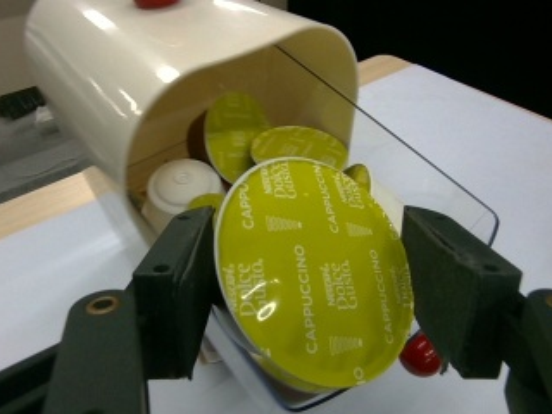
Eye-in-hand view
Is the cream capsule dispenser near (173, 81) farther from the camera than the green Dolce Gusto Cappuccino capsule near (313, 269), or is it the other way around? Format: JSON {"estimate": "cream capsule dispenser"}
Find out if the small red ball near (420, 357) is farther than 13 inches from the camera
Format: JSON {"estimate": false}
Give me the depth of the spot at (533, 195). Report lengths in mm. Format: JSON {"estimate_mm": 371}
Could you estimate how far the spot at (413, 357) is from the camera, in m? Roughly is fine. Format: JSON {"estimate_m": 0.15}
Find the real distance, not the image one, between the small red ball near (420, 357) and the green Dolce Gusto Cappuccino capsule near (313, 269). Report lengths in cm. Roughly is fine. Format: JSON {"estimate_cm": 8}
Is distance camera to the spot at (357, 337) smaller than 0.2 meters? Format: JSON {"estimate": true}
